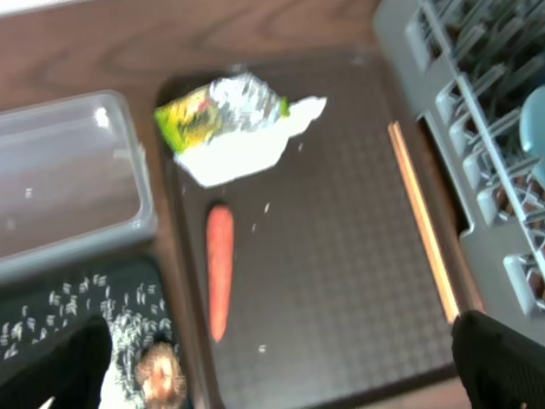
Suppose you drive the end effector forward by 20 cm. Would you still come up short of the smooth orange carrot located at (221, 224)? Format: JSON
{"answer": true}
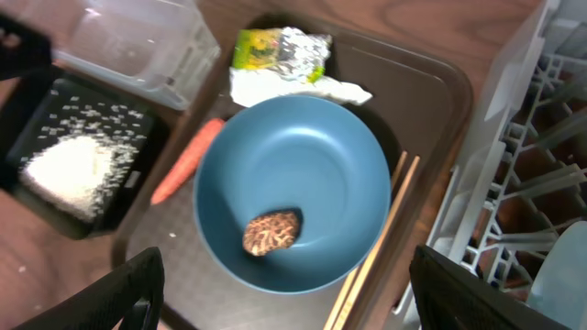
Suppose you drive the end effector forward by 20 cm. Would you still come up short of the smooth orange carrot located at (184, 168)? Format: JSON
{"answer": true}
